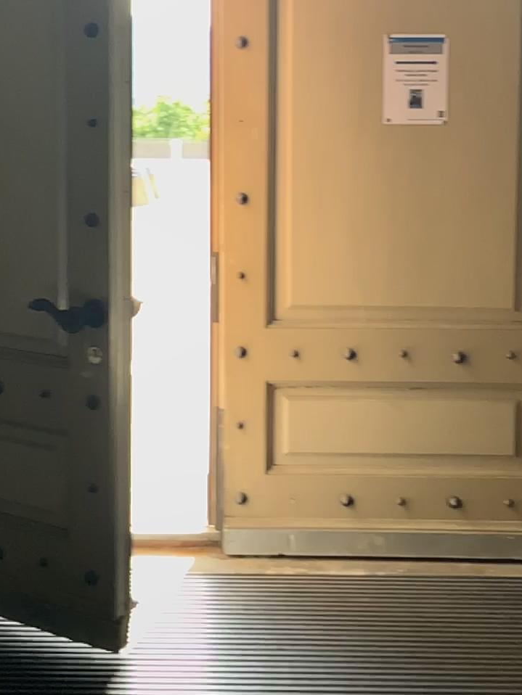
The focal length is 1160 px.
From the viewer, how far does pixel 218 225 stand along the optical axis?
12.7 ft

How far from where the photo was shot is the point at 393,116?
3767 millimetres

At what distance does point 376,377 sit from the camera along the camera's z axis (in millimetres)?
3957

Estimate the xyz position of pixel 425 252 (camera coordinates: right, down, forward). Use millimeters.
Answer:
(549, -315, 3860)

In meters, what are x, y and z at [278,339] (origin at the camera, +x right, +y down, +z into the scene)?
(0.06, -0.03, 3.95)

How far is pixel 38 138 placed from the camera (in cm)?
328

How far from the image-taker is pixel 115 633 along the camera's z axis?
343 centimetres

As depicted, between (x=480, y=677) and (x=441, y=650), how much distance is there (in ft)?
0.59

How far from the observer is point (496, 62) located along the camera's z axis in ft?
12.2

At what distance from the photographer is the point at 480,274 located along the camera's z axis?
12.7 feet

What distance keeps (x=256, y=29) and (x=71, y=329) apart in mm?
1192

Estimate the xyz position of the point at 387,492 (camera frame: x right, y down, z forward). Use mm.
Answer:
(431, 488, 4043)

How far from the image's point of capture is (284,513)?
4068 millimetres

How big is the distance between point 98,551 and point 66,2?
1538 millimetres

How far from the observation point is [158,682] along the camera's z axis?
324cm
